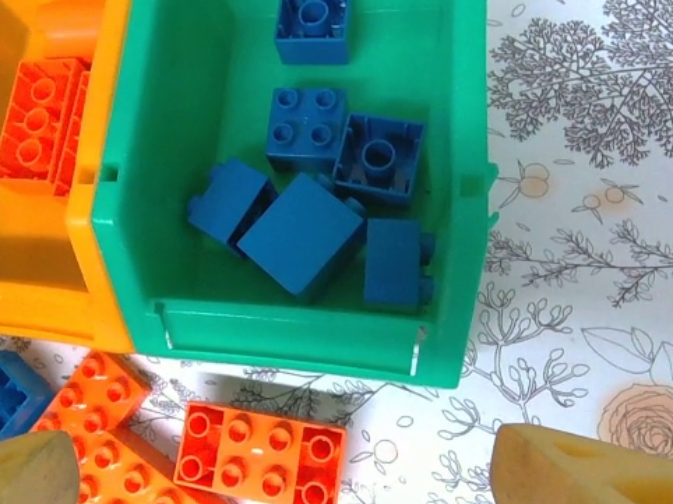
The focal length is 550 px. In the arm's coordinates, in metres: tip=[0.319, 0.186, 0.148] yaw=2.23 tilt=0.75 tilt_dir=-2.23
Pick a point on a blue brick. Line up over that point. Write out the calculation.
Blue brick: pixel (316, 7)
Going straight down, the gripper lands at: (360, 422)
Error right in the image ≈ -0.006 m
Error up in the image ≈ 0.175 m
Image right, in the arm's axes = (cos(yaw), sin(yaw)) = (cos(2.23), sin(2.23)) = (-0.612, 0.790)
Image up, in the arm's axes = (-sin(yaw), cos(yaw)) = (-0.790, -0.612)
Move = error right · image right + error up · image up = -0.006 · (-0.612, 0.790) + 0.175 · (-0.790, -0.612) = (-0.135, -0.112) m
New position = tip + move = (0.319, 0.186) + (-0.135, -0.112) = (0.184, 0.074) m
Length of the move = √((-0.135)² + (-0.112)²) = 0.175 m
Lined up before moving (within 0.02 m)? 0.175 ≥ 0.02, so no
